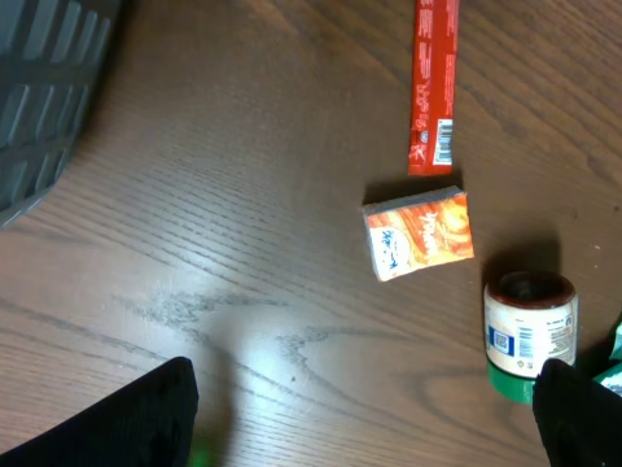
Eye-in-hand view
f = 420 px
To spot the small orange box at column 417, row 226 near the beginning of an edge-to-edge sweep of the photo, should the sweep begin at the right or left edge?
right
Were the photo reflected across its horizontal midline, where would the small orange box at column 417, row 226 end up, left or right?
right
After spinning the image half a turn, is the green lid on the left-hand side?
yes
